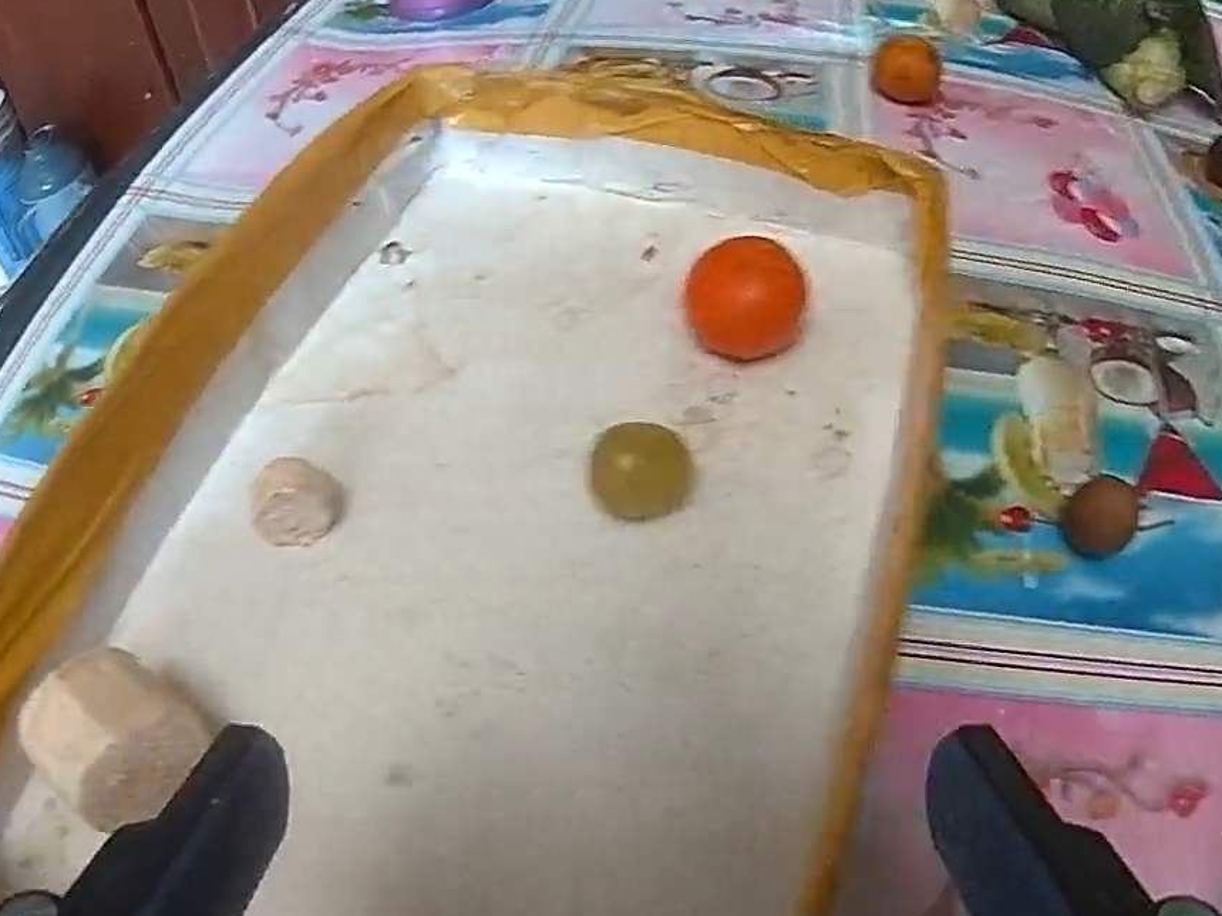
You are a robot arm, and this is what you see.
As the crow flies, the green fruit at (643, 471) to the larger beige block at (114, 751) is 14cm.
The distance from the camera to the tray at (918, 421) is 19cm.
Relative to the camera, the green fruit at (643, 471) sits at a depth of 21cm.
